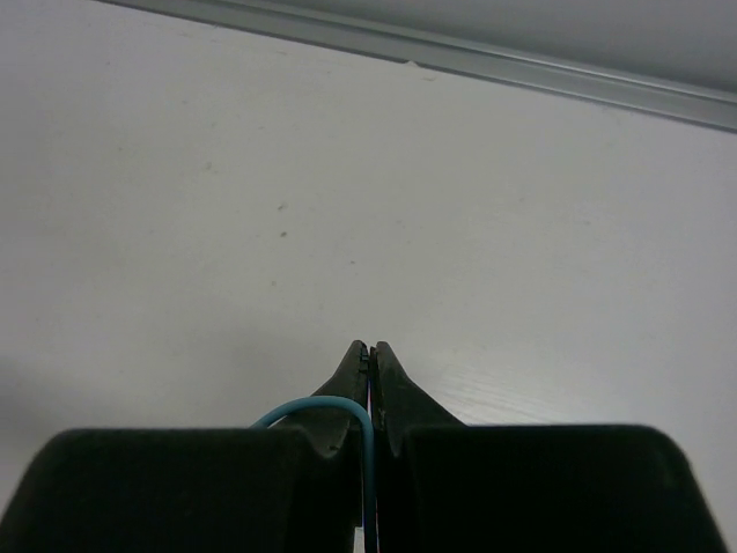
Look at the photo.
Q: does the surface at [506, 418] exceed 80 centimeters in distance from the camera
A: nope
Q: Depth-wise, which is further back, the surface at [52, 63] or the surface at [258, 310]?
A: surface at [52, 63]
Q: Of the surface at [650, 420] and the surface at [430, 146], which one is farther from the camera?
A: surface at [430, 146]
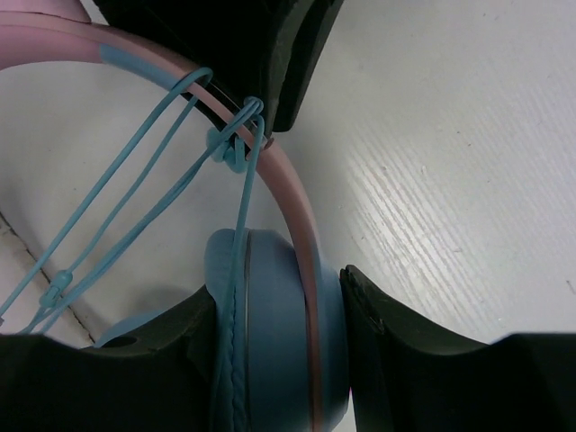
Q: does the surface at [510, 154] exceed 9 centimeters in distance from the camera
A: yep
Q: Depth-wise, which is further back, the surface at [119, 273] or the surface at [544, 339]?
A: surface at [119, 273]
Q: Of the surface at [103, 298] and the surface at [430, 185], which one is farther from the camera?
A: surface at [103, 298]
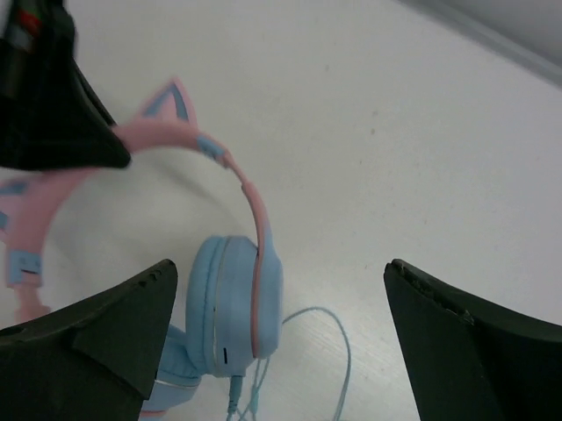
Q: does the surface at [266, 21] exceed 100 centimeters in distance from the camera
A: nope
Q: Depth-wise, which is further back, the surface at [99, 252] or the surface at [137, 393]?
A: surface at [99, 252]
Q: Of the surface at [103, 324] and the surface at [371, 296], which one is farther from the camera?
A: surface at [371, 296]
